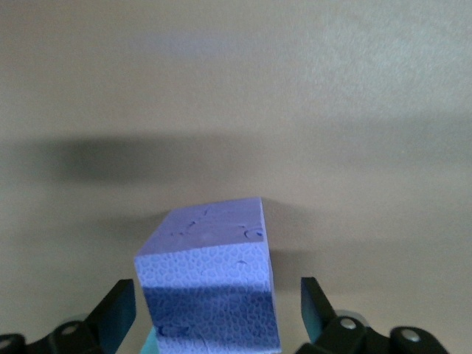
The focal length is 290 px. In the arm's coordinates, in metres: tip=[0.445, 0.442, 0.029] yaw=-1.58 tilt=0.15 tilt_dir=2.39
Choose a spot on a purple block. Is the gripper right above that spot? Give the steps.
Purple block: at (210, 295)
Spot straight below the gripper: (218, 282)
Error right in the image: about 0.001 m
Error up in the image: about 0.014 m (as if seen from straight overhead; perspective puts the point's pixel below the landing spot)
Image right, in the arm's axes = (cos(yaw), sin(yaw)) = (cos(-1.58), sin(-1.58)) = (-0.009, -1.000)
Image up, in the arm's axes = (-sin(yaw), cos(yaw)) = (1.000, -0.009)
Move = error right * image right + error up * image up = 0.001 * (-0.009, -1.000) + 0.014 * (1.000, -0.009) = (0.014, -0.001) m
Target = tip + move = (0.445, 0.442) + (0.014, -0.001) = (0.459, 0.441) m
Length of the move = sqrt(0.014^2 + (-0.001)^2) = 0.014 m
Lined up (within 0.02 m)? 0.014 < 0.02, so yes
